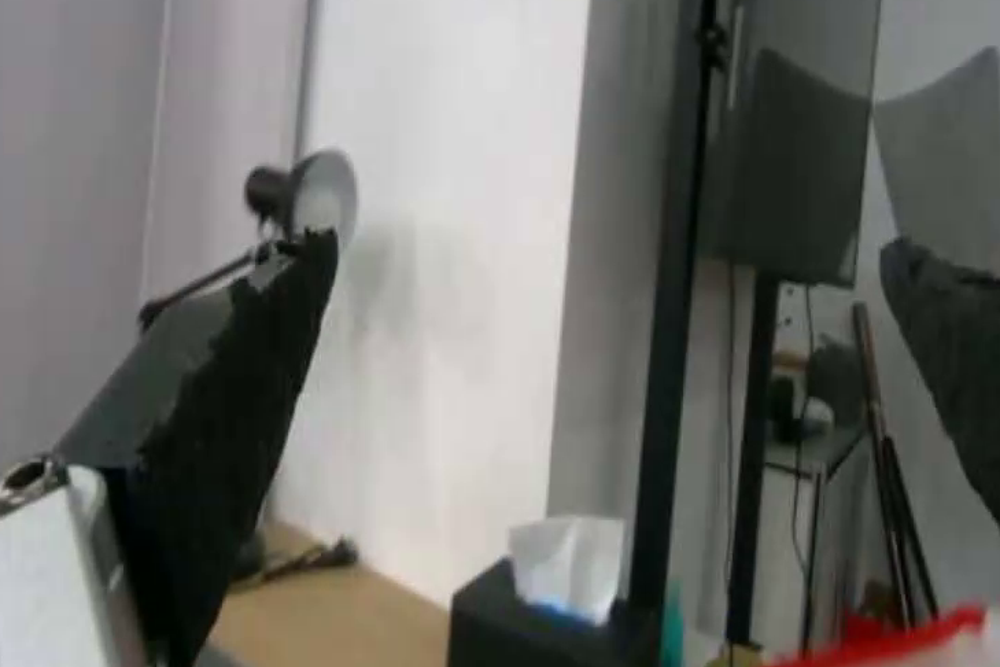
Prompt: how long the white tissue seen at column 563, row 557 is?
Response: Looks like 0.119 m.

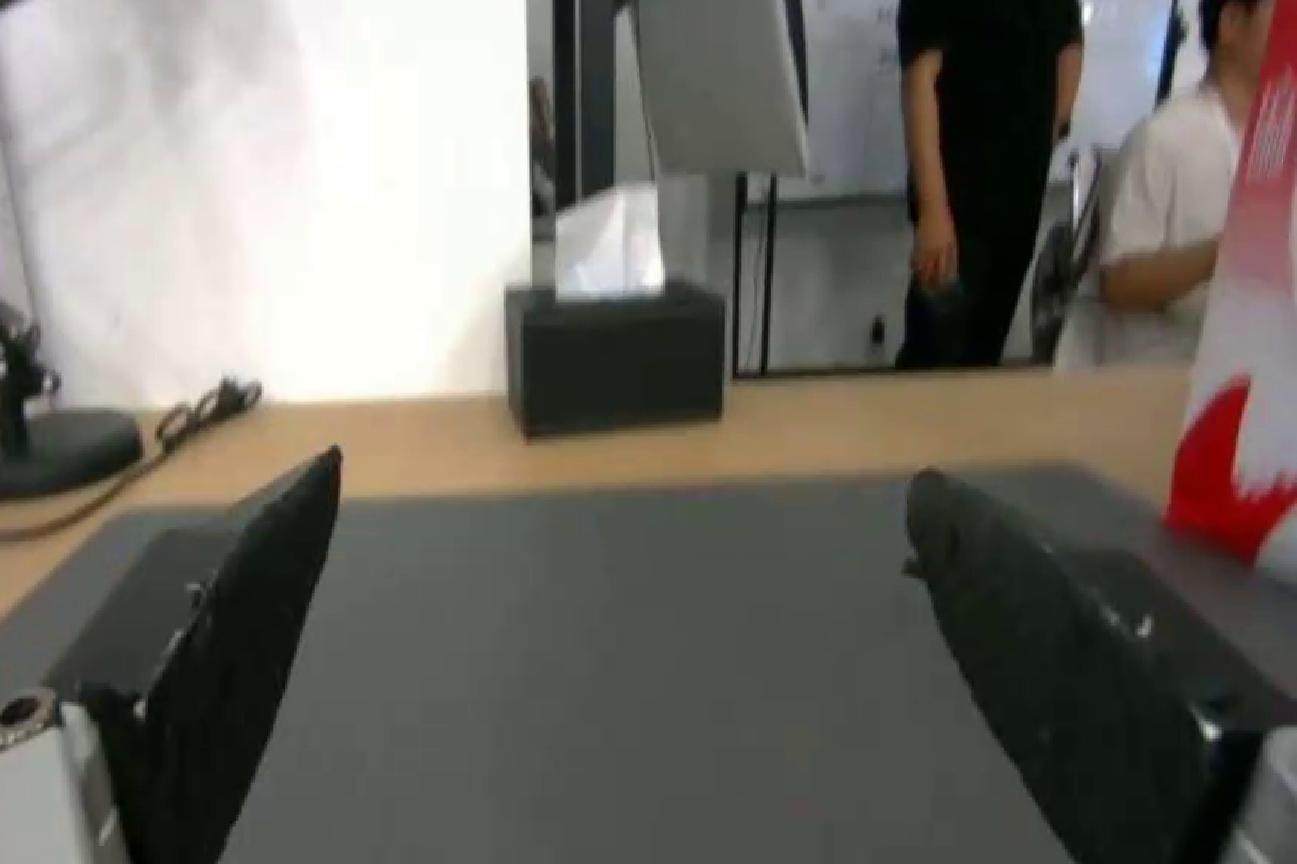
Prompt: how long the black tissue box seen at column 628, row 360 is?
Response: Looks like 0.209 m.

